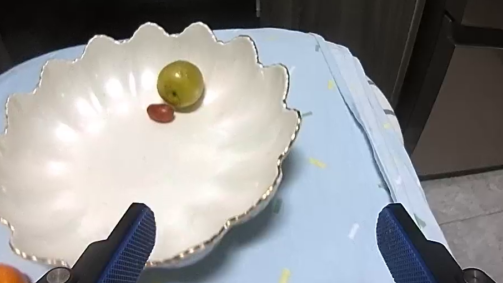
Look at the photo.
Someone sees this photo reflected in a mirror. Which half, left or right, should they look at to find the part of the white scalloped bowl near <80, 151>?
right
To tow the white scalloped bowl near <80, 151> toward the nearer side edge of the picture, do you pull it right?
no
